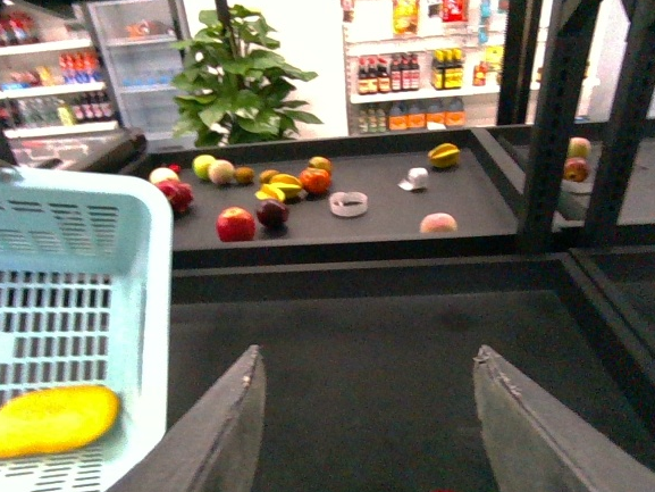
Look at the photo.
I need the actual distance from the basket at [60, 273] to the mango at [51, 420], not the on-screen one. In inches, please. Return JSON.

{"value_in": 6.6}

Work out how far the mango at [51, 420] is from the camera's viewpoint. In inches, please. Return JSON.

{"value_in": 17.0}

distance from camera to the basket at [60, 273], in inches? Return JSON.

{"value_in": 20.4}

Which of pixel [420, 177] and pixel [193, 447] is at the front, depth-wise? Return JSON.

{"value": "pixel [193, 447]"}

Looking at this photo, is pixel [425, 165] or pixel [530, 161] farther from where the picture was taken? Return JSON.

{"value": "pixel [425, 165]"}

